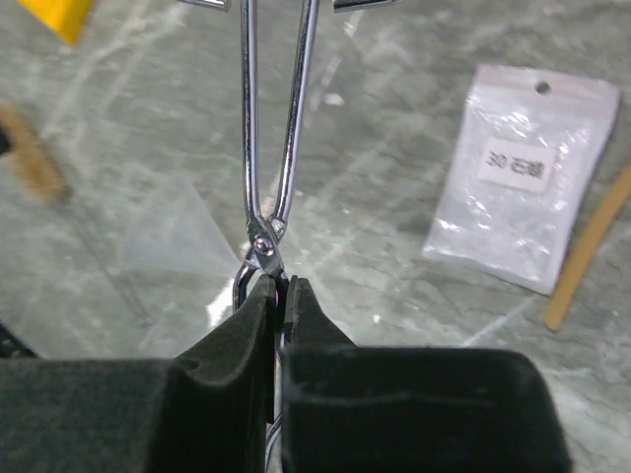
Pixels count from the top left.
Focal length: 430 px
For this image, determine the depth of point (585, 179). [mm] A rough figure will do. Tell me briefly.
About 184 millimetres from the camera.

Is the separation between point (371, 212) and the camera under 600 millimetres? Return a boolean.
true

What's the z-distance of point (128, 265) from the camera? [mm] A rough figure will do. Tell me briefly.
Depth: 280 millimetres.

Please determine how far apart point (15, 259) and point (128, 265) are. [mm] A rough figure will do. Tell me briefly.
Close to 112 millimetres.

What's the 3D distance point (227, 263) to point (371, 212)? [mm] A rough figure will do. Tell me briefly.
About 92 millimetres.

Tell me whether point (15, 259) is closer to the camera than point (227, 263). Return a boolean.
false

Find the depth of point (571, 283). [mm] A rough figure will do. Tell me briefly.
192 millimetres, roughly.

From the camera, how far is point (132, 193)? [mm] A rough figure will do. Tell me briefly.
It's roughly 277 millimetres from the lens.

